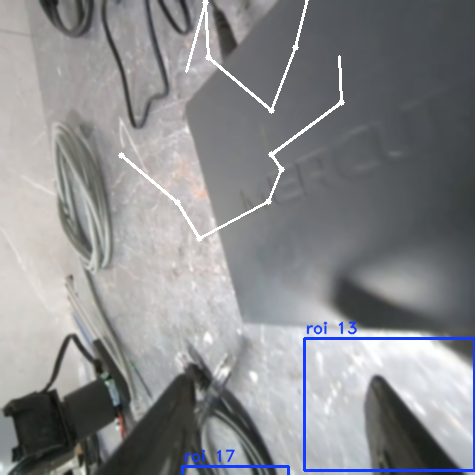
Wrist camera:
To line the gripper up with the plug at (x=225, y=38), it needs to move 0.02 m to the left.
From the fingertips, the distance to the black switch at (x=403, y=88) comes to 0.09 m.
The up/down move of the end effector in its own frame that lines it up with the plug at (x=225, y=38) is 0.09 m up.
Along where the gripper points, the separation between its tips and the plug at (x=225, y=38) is 0.09 m.
